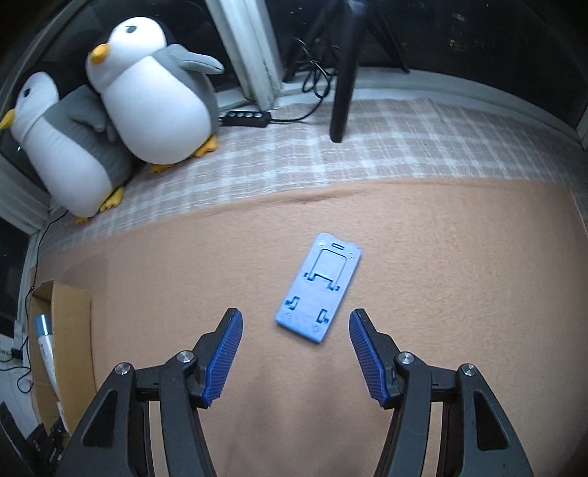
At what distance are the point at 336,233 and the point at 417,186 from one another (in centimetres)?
9.3

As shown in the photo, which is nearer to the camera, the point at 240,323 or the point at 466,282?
the point at 240,323

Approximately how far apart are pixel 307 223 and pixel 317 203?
0.021 m

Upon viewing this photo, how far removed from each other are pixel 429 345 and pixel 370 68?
14.04 inches

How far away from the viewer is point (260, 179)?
21.4 centimetres

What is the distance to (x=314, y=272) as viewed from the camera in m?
0.166

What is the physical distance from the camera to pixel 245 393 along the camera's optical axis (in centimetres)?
14.9

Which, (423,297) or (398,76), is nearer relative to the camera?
(423,297)

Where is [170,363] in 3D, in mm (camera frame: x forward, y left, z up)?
(67, 46, -40)

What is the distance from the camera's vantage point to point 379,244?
17.1cm

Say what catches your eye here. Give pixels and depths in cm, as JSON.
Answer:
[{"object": "black stand leg", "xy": [344, 73], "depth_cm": 15.7}, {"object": "light blue flat phone stand", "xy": [318, 288], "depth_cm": 16.1}, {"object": "power strip", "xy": [246, 119], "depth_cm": 24.3}, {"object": "checked cloth", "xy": [367, 154], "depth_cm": 20.5}]

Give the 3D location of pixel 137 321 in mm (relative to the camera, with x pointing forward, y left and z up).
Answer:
(184, 161, -68)

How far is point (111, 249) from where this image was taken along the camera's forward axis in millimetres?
225

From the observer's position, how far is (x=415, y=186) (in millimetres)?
182

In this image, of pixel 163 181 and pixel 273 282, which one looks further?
pixel 163 181

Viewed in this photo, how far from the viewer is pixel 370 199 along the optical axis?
18.5 cm

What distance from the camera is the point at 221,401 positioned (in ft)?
0.485

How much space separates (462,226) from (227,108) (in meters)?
0.327
